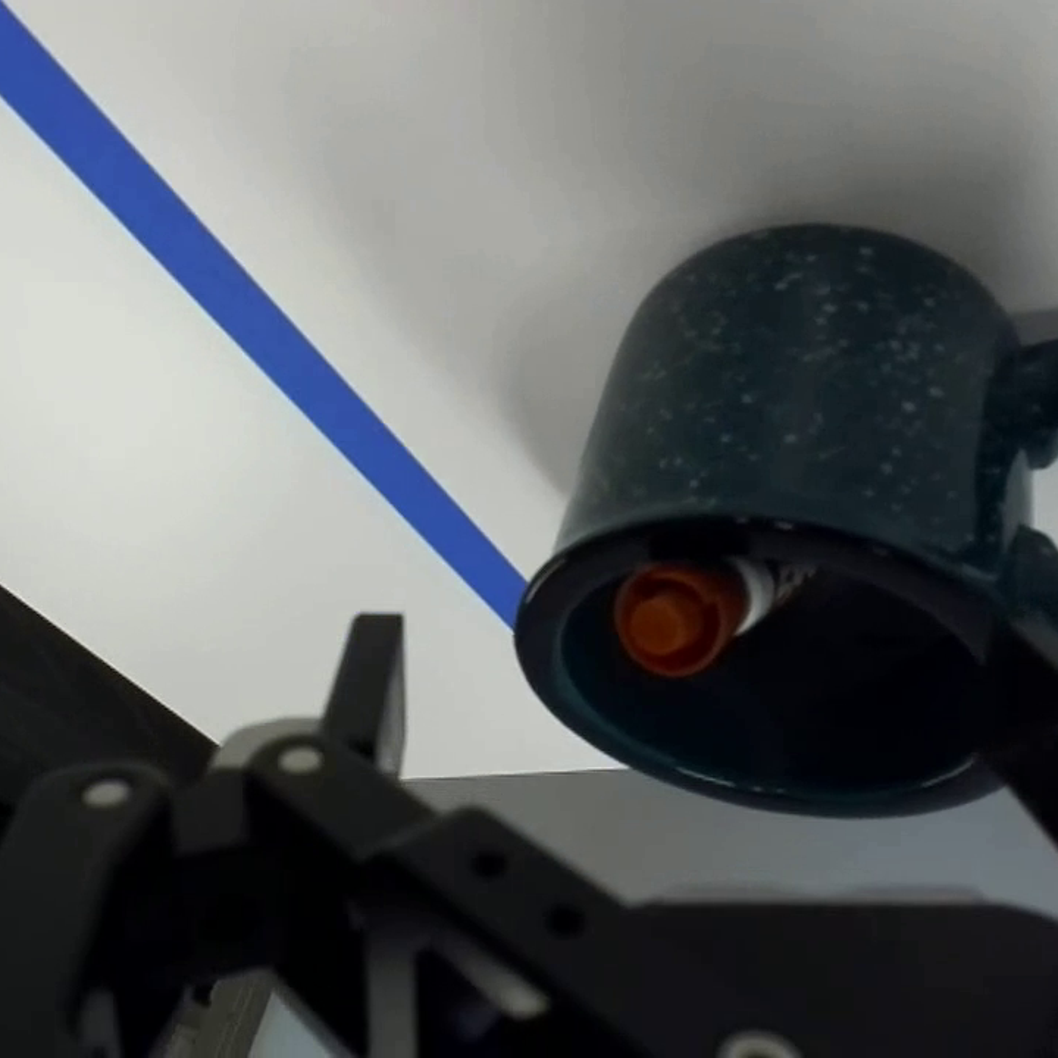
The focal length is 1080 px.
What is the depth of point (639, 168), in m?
0.235
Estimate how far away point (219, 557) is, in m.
0.421
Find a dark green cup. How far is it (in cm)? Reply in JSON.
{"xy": [833, 413], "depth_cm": 18.9}
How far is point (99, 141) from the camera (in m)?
0.275
